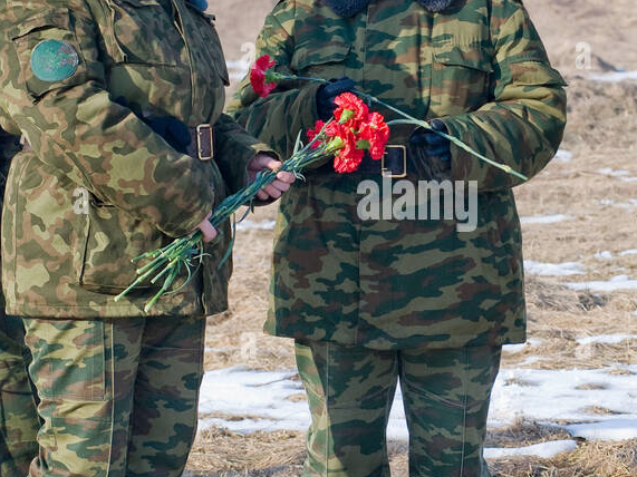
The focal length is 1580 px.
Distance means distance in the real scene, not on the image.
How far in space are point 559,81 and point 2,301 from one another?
1.62 metres

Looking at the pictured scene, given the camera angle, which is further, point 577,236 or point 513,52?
point 577,236

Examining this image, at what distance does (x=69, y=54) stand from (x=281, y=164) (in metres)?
0.60

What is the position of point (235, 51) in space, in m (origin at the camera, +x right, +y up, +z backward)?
(-1.44, 3.27, -27.88)

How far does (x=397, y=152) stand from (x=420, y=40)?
12.6 inches

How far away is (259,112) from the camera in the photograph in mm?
4233

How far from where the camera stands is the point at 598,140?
16.7 m

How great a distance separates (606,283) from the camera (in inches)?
388

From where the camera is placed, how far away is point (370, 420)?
4.12 m

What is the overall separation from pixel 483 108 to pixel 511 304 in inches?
20.6

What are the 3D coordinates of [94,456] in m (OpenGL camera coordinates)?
(-0.51, -0.50, -3.64)

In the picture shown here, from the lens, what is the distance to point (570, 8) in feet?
103

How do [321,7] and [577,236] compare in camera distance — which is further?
[577,236]

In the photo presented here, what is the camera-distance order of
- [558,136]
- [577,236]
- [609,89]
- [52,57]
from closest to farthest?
[52,57] < [558,136] < [577,236] < [609,89]

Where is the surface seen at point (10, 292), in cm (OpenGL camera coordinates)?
(-71, -13, -371)

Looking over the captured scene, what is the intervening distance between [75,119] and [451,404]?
1.27 meters

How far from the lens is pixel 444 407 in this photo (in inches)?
163

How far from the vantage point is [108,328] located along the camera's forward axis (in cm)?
367

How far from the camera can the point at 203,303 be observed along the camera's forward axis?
376 cm

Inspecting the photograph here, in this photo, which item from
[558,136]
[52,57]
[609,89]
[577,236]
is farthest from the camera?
[609,89]

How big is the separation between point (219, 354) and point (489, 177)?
14.2ft

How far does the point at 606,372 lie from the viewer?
24.9 ft

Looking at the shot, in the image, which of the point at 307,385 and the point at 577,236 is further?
the point at 577,236
